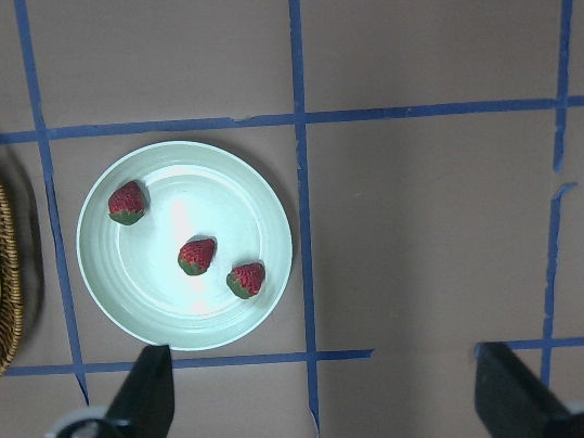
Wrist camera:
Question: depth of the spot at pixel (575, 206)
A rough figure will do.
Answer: 19 in

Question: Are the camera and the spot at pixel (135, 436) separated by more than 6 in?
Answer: no

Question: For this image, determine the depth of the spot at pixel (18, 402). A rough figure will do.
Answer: 21 in

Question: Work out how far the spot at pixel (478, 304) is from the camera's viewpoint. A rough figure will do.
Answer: 20 in

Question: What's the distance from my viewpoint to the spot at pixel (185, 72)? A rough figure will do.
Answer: 18 in

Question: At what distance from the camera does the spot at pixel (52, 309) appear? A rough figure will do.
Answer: 20 in

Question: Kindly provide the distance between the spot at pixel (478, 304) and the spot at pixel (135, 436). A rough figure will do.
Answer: 18 in

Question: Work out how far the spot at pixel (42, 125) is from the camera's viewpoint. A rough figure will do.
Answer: 18 in

